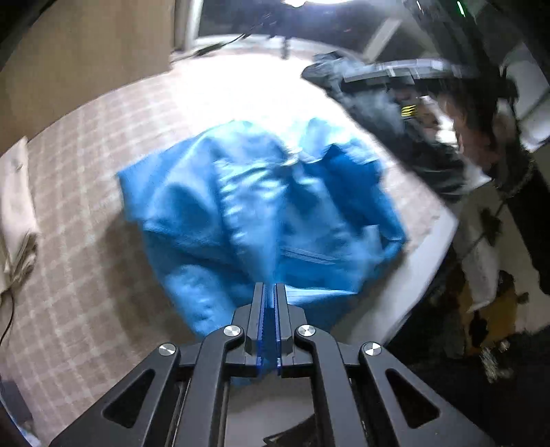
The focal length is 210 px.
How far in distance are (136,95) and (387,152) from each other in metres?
0.534

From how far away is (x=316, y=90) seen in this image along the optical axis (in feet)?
1.389

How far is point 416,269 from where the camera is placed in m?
0.308

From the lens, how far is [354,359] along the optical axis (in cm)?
6.2

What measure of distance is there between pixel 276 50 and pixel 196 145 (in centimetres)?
57.0

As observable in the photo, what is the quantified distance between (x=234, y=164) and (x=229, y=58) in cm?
44.6

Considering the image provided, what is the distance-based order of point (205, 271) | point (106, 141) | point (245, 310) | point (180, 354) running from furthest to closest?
point (106, 141), point (205, 271), point (245, 310), point (180, 354)

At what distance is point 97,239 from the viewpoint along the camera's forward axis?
0.610 feet

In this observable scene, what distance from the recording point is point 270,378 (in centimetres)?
19.2

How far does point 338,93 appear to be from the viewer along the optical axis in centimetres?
39.9

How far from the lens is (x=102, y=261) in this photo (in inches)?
7.10

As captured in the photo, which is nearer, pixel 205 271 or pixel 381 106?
pixel 205 271

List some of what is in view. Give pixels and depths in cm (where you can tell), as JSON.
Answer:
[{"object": "crumpled bright blue zip garment", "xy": [261, 206], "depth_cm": 16.3}, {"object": "checked bed cover", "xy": [79, 275]}, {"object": "dark grey garment", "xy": [378, 103], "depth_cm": 35.1}]

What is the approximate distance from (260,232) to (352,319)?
18.1 centimetres

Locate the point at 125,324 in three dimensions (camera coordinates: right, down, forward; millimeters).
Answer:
(-155, 98, 166)

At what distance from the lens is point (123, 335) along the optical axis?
0.161m

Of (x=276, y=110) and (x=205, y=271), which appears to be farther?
(x=276, y=110)

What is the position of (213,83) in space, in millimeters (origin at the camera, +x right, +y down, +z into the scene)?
(-120, -298, 340)
